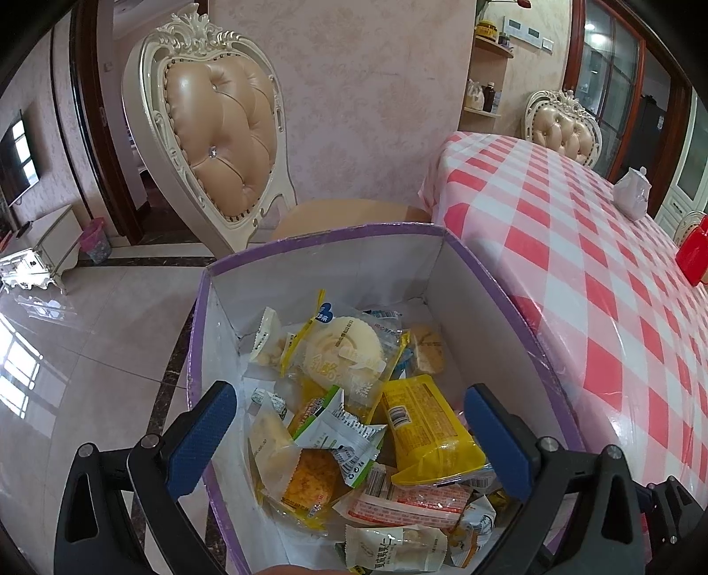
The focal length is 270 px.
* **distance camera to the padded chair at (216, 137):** 14.0 in
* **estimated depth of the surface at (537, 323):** 7.2 in
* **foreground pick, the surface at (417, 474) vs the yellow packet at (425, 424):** the surface at (417, 474)
